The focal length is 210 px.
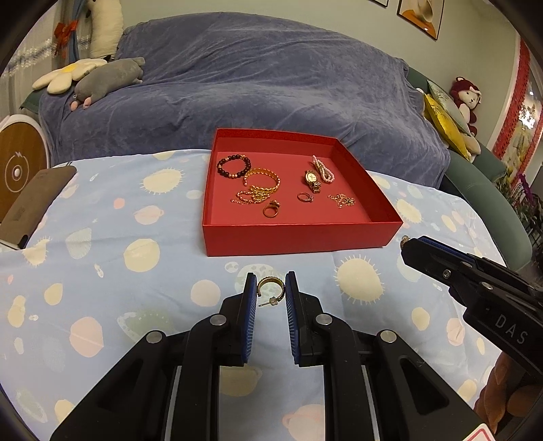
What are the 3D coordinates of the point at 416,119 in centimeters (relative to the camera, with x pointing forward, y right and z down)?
(95.2, 89.6, -67.7)

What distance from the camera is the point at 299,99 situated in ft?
2.455

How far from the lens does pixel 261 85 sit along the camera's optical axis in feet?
2.703

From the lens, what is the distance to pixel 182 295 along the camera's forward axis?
0.601 ft

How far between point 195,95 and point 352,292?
33.12 inches

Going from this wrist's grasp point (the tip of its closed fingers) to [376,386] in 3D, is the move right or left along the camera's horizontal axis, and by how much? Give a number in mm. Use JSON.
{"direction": "right", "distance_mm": 37}

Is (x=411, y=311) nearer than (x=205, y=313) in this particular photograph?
No

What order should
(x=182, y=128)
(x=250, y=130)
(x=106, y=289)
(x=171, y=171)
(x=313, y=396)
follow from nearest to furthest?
(x=313, y=396)
(x=106, y=289)
(x=171, y=171)
(x=250, y=130)
(x=182, y=128)

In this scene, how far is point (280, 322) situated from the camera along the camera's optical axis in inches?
7.22

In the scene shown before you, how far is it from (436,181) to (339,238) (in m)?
1.120

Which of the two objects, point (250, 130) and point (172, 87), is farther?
point (172, 87)

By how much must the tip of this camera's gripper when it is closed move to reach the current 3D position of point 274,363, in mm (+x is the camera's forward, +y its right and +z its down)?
(25, 2, 82)

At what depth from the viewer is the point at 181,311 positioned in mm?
172

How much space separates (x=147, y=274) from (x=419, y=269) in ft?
0.784

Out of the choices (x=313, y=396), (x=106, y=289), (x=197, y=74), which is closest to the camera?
(x=313, y=396)

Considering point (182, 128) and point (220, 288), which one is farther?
point (182, 128)

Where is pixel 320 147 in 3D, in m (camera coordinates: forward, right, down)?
(0.397, 0.097, -0.165)

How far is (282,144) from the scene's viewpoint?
38.2cm

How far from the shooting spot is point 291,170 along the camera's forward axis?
0.361 metres

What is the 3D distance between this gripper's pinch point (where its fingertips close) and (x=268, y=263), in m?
0.096

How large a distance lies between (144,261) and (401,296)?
12.15 inches

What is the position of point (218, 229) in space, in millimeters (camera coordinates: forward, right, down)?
(190, -50, 1)

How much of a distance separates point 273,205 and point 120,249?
207 millimetres

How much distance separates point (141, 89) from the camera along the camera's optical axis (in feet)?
2.243

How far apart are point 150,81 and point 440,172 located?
1.680 meters

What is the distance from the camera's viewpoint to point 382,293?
0.725ft

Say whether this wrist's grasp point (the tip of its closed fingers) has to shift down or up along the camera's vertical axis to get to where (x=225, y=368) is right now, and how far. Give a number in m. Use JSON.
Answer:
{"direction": "down", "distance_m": 0.084}
